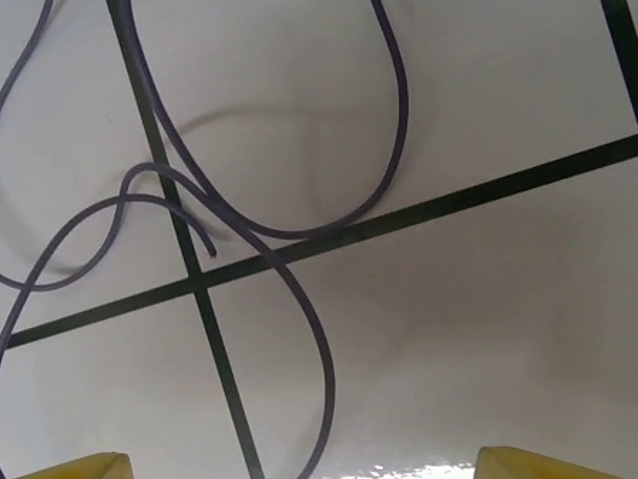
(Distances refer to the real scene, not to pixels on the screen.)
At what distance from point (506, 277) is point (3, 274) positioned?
135 millimetres

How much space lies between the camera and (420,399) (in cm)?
12.1

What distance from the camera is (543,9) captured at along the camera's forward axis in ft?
0.359

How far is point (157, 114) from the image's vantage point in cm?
13.7

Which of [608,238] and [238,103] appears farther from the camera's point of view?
[238,103]

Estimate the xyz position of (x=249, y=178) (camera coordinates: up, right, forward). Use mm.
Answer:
(14, -16, 130)

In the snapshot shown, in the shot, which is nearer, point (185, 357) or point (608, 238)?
point (608, 238)

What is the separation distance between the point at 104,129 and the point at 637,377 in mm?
132

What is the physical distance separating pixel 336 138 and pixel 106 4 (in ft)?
0.227

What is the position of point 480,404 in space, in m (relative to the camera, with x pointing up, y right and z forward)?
(-0.034, 0.034, 0.117)

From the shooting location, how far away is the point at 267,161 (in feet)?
0.423

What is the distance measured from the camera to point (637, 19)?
0.105 metres

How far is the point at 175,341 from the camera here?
0.140 meters

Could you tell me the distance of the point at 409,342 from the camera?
121 mm

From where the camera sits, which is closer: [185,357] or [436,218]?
[436,218]

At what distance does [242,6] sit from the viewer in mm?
128

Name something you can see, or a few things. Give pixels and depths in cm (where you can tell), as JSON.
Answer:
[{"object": "tiles", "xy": [519, 66], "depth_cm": 11.1}, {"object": "loose dark cable", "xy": [400, 110]}]

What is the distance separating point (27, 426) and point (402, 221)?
125 millimetres
